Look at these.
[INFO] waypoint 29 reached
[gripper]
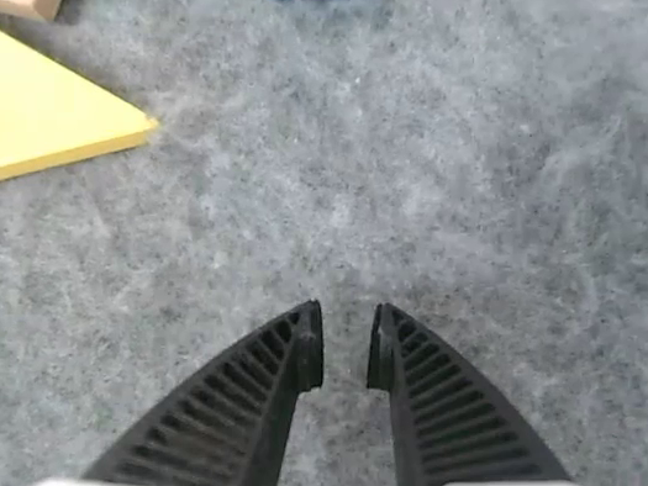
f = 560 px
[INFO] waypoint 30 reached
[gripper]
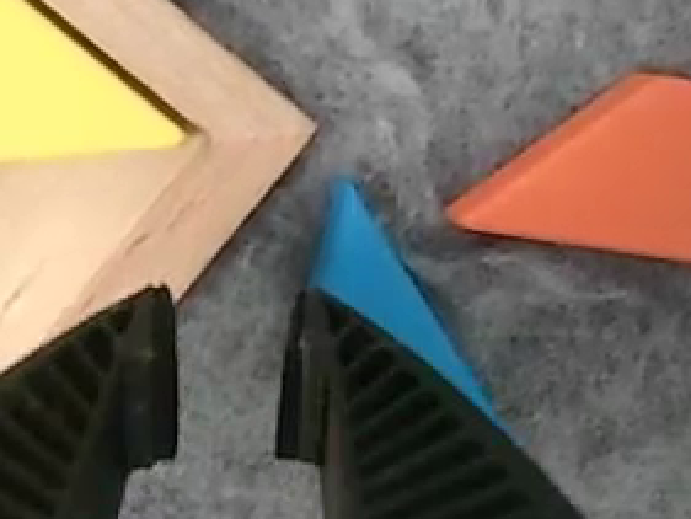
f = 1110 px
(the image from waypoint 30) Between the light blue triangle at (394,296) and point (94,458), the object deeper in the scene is the light blue triangle at (394,296).
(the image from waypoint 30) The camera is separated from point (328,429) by 118 mm.
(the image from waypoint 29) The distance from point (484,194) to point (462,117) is 21 mm.
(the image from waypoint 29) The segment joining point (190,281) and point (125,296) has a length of 16 mm.
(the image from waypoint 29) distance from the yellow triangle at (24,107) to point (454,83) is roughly 107 mm
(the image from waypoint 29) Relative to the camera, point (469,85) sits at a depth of 146 mm.
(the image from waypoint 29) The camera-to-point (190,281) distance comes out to 141 mm.
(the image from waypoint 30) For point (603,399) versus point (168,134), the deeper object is point (603,399).
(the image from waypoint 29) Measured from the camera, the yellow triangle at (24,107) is 139 mm away.
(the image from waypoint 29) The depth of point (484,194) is 142 mm.
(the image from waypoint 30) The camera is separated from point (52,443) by 104 mm.
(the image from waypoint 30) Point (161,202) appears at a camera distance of 149 mm.
